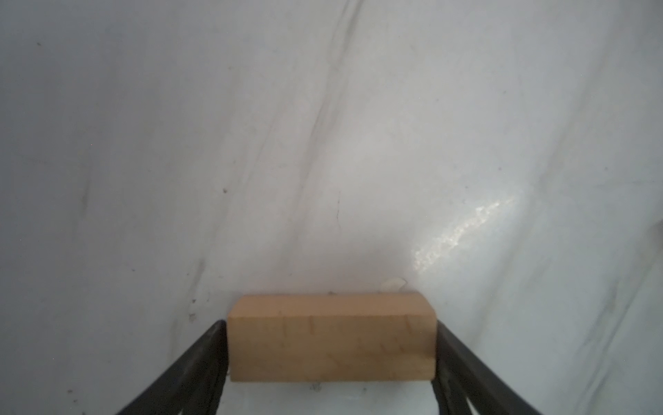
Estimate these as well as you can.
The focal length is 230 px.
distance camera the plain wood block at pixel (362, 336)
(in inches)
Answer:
3.3 inches.
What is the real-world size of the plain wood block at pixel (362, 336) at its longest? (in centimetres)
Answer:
7.5 centimetres.
